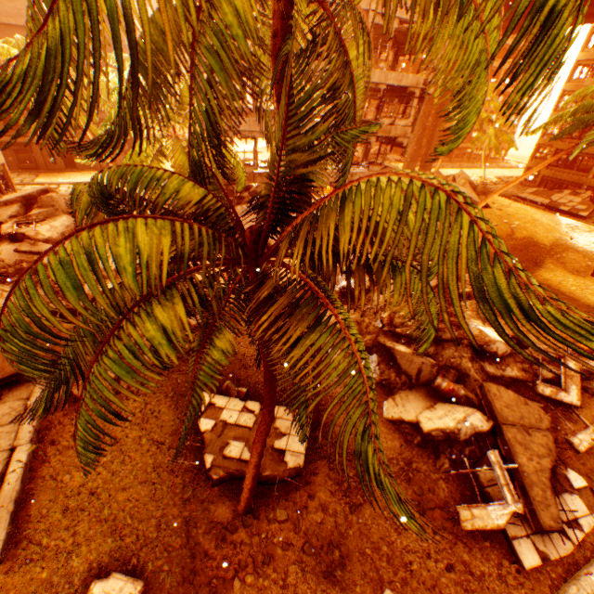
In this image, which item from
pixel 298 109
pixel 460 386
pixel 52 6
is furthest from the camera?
pixel 460 386

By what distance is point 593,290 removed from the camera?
868 inches

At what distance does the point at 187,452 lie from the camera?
8383 mm

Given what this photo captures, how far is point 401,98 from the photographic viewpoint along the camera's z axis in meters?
23.3

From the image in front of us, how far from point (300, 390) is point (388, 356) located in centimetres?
918

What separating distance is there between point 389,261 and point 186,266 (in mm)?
1417

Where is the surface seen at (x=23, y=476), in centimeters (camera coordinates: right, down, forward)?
(-654, 429, 710)

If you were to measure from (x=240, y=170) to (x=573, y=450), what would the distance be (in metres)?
15.6

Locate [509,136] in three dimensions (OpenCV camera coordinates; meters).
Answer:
(23.65, -17.86, 33.12)

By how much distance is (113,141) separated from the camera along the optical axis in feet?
11.9

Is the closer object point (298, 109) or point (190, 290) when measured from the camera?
point (190, 290)

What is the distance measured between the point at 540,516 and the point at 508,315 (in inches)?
371

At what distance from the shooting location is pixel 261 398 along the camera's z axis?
33.5ft

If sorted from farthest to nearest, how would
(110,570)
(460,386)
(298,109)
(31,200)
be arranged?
(31,200) → (460,386) → (110,570) → (298,109)

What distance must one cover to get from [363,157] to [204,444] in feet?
88.0

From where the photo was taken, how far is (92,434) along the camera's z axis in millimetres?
2229

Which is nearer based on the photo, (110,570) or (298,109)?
(298,109)

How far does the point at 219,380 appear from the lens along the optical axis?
11070mm

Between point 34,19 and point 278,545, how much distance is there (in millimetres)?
9765

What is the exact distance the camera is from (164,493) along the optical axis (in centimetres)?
743

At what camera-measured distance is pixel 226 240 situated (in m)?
2.73

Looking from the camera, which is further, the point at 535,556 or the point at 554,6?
the point at 535,556

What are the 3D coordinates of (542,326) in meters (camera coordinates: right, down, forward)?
(1.08, 0.13, 1.30)
